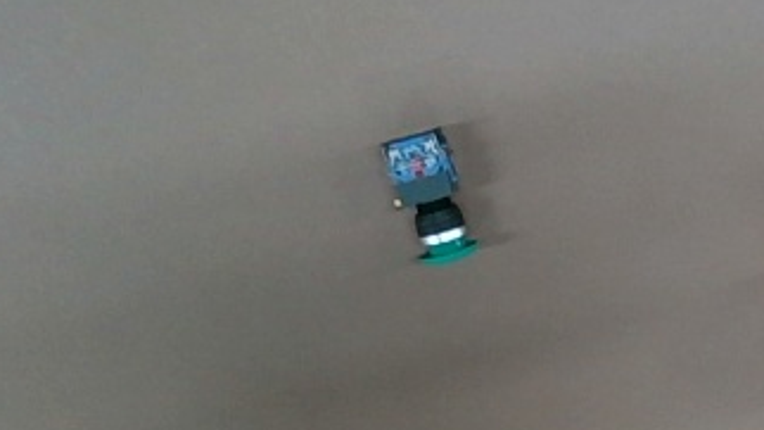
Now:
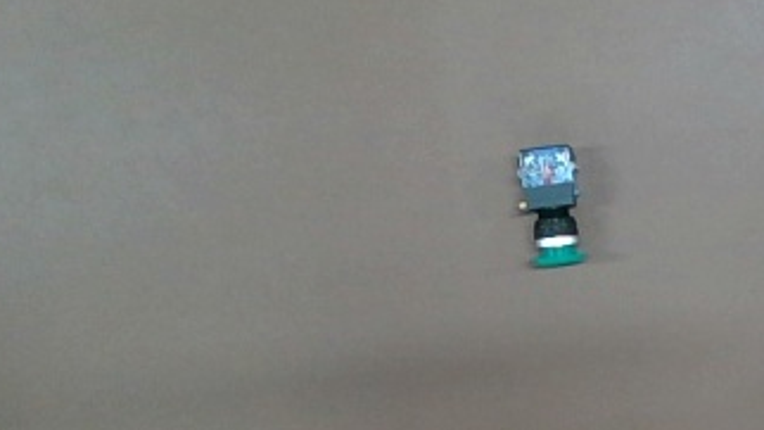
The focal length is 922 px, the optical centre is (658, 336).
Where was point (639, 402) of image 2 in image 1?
[562, 380]
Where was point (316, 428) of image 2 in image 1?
out of view
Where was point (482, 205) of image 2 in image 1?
[355, 203]
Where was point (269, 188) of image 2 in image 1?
[115, 218]
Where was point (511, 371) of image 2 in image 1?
[422, 369]
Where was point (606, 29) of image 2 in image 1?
out of view
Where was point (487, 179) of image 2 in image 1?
[354, 174]
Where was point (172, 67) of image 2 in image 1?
out of view
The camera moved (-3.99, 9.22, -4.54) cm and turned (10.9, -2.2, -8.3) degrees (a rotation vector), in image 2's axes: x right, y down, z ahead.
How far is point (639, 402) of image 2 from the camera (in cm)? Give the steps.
In image 1: (562, 380)
Lens distortion: small
Without the rotation = (562, 380) rotated by (-10.9, 2.2, 8.3) degrees = (577, 546)
Disparity in y = 546 - 402 = 144 px
Pixels from centre = 546 - 336 = 210 px
Depth = (focal length * move down - pixels from centre * move ahead) / disparity = (922 * 9.22 - 210 * (-4.54)) / 144 = (8500.84 - (-953.4)) / 144 = 9454.24 / 144 = 65.7 cm
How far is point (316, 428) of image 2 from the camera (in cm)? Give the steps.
In image 1: out of view, so can't triangulate
Depth: about 66.6 cm
